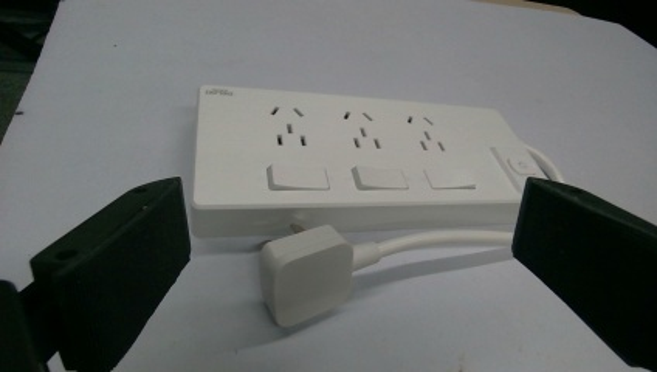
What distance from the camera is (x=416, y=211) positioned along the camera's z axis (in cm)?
18.1

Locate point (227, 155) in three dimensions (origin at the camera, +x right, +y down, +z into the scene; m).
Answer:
(-0.050, -0.015, 0.165)

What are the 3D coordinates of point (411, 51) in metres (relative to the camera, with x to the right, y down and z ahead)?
(0.081, -0.132, 0.330)

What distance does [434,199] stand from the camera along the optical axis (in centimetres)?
18.0

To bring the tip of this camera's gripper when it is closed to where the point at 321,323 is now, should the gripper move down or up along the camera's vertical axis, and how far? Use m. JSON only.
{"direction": "down", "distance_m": 0.059}

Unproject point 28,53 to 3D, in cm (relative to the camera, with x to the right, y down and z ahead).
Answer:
(-107.3, -47.6, 119.6)

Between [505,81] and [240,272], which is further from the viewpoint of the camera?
[505,81]

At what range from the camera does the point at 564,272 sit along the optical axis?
77mm

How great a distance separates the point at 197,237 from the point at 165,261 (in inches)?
3.04

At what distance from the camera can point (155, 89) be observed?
21.7 cm

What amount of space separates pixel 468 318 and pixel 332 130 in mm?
123

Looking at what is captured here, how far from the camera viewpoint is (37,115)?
18.2 centimetres

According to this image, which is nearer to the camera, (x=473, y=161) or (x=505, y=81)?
(x=473, y=161)

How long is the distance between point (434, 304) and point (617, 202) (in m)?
0.20

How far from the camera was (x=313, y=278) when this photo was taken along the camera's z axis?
0.442 feet

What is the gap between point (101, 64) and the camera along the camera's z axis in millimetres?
218

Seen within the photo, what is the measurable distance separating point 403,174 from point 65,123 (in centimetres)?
18.8

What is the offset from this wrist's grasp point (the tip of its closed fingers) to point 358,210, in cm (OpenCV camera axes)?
(0.5, 1.0, 5.7)

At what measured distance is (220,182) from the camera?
0.15 m

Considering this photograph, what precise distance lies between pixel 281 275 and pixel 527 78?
35.8 cm

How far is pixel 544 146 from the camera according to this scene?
11.18 inches

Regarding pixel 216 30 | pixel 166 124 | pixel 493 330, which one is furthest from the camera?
pixel 216 30

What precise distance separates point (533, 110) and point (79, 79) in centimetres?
36.5

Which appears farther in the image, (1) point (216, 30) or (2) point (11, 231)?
(1) point (216, 30)

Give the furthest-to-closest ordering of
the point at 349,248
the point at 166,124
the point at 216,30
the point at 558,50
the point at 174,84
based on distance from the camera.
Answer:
the point at 558,50 > the point at 216,30 > the point at 174,84 > the point at 166,124 > the point at 349,248

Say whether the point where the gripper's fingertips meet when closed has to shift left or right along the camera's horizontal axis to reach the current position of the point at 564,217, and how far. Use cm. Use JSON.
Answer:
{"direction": "right", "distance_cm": 4.5}

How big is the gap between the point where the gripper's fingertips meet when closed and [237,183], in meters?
0.07
